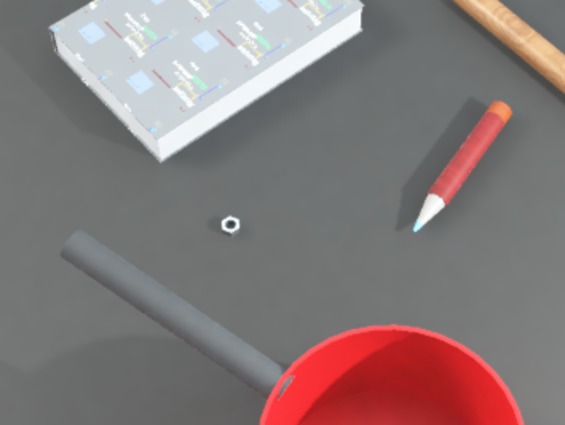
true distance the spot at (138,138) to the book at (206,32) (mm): 104
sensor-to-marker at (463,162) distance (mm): 1008
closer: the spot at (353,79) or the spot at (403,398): spot at (403,398)
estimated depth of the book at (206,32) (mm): 1062
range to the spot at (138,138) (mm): 1045
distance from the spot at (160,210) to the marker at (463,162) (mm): 241
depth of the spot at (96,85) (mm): 1060
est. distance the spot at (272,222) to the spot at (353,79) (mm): 156
